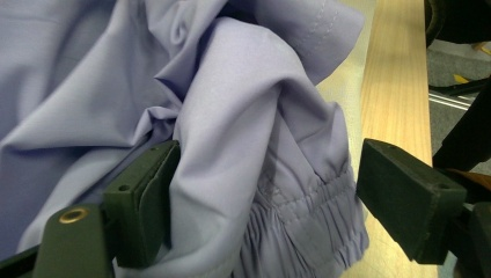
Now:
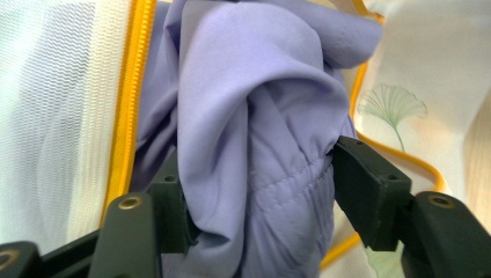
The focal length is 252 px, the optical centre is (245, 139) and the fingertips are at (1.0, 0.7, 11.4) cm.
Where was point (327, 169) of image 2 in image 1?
[168, 92]
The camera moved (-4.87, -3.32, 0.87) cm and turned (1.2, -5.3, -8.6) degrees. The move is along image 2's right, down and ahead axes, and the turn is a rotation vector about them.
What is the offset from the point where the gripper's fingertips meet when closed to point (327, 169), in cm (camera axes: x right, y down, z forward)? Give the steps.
Same point in image 1: (168, 92)
Lens distortion: small
Corrected for the turn = (168, 92) rotated by (-1.2, 5.3, 8.6) degrees = (200, 89)
Disparity in x = 200 − 327 = -127 px
Pixels from centre = 200 − 245 = -45 px
Depth = (focal length × move right − pixels from centre × move ahead) / disparity = (252 × (-4.87) − (-45) × 0.87) / (-127) = (-1227.24 − (-39.15)) / (-127) = -1188.09 / (-127) = 9.4 cm
Right of the camera = (x − centre x) × depth / focal length = (327 − 245) × 9.4 / 252 = 3.1 cm
Down from the camera = (y − centre y) × depth / focal length = (169 − 139) × 9.4 / 252 = 1.1 cm
From the fingertips = (right, down, depth) − fingertips = (3.1, 1.1, 9.4) − (1.0, 0.7, 11.4) = (2.1, 0.4, -2.0) cm
Between the fingers? maybe
